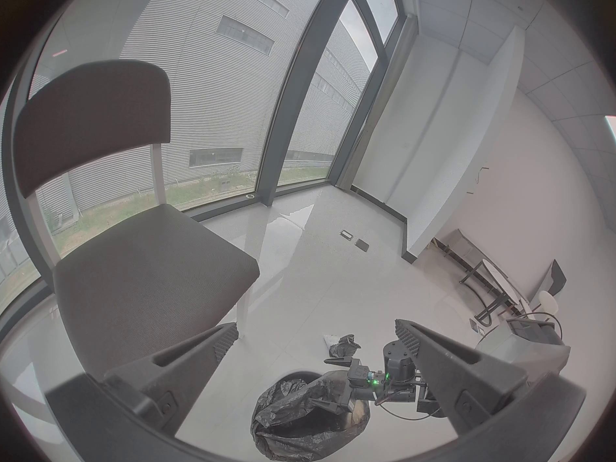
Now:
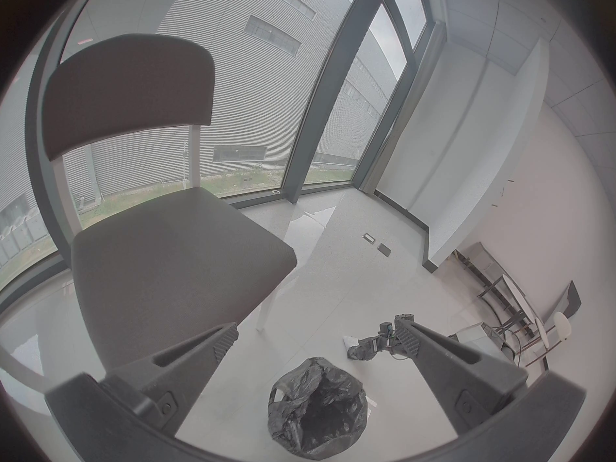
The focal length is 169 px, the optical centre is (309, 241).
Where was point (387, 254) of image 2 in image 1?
[365, 249]
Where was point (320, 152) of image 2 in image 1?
[297, 149]
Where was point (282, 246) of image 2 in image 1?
[244, 259]
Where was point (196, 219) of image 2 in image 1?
[162, 238]
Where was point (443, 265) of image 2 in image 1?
[422, 254]
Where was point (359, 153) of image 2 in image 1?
[334, 149]
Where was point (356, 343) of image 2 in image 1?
[336, 342]
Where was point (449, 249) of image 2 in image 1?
[427, 238]
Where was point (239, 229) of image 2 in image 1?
[203, 245]
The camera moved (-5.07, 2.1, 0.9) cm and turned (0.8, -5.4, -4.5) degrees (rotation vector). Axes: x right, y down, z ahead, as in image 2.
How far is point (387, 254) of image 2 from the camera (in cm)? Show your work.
Same point in image 1: (365, 249)
Lens distortion: small
Without the rotation = (365, 249) rotated by (-0.8, 5.4, 4.5) degrees = (382, 257)
Disparity in x = 382 - 387 = -5 px, too small to triangulate
Estimated depth: about 138.0 cm
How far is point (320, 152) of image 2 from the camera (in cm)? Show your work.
Same point in image 1: (297, 149)
Lens distortion: too large to triangulate
Estimated depth: about 147.0 cm
